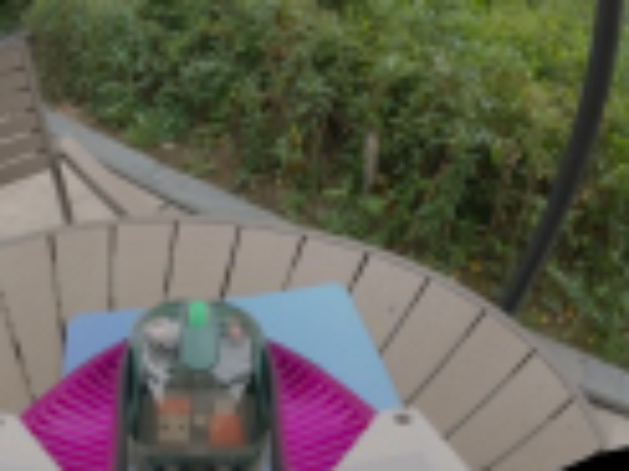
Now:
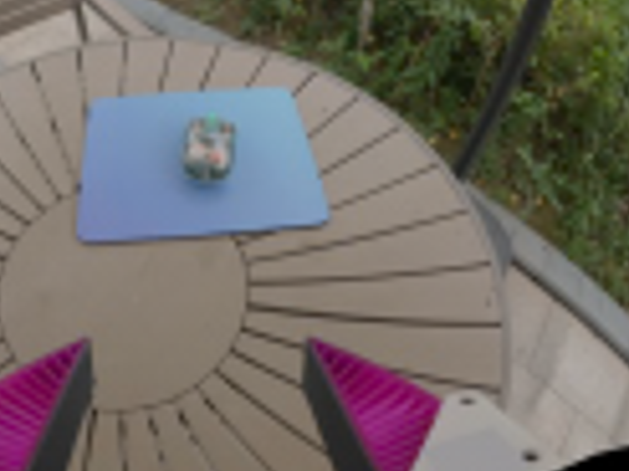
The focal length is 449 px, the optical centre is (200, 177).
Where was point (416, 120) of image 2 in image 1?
[435, 259]
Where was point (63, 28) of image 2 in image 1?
[41, 190]
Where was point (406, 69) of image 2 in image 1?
[420, 206]
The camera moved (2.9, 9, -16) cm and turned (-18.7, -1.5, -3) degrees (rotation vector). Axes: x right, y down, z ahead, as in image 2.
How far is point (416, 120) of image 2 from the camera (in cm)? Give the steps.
Same point in image 1: (435, 259)
Lens distortion: too large to triangulate
Estimated depth ≈ 156.1 cm
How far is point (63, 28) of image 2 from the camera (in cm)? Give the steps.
Same point in image 1: (41, 190)
Lens distortion: too large to triangulate
Estimated depth ≈ 210.1 cm
